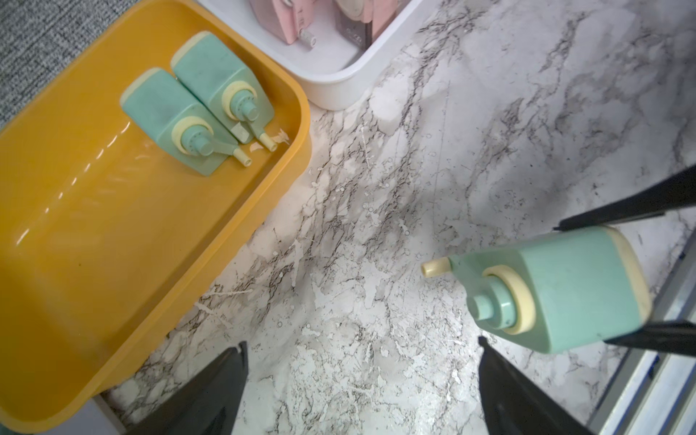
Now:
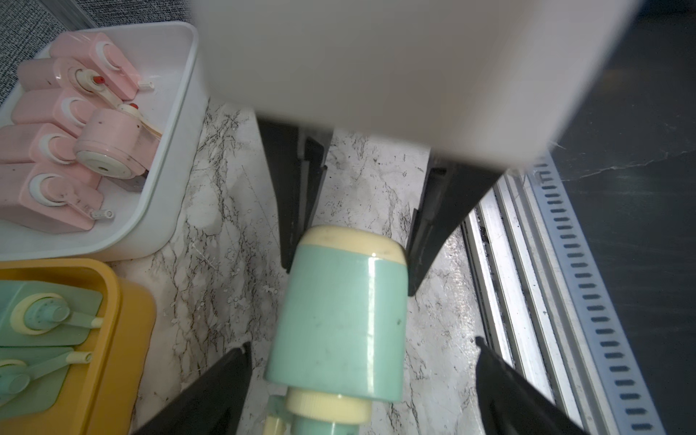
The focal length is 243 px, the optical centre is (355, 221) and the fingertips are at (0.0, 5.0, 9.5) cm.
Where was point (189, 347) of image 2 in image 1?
[314, 216]
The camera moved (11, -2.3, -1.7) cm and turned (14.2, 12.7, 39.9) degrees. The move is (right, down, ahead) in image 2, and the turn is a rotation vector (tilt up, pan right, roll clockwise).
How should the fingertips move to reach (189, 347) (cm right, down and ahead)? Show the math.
Match in image 1: (314, 216)
Lens distortion: small
Corrected for the turn = (314, 216) rotated by (-14.2, -12.7, -39.9) degrees = (286, 324)
Disparity in x = 286 − 189 = 97 px
Pixels from centre = 286 − 355 = -69 px
Depth = (focal length × move right − pixels from centre × move ahead) / disparity = (243 × 11 − (-69) × (-1.7)) / 97 = (2673 − 117.3) / 97 = 2555.7 / 97 = 26.3 cm
Right of the camera ≈ -18.1 cm
Down from the camera ≈ 12.8 cm
From the fingertips = (right, down, depth) − fingertips = (-18.1, 12.8, 26.3) − (0.0, 5.0, 9.5) = (-18.1, 7.8, 16.8) cm
Between the fingers? no
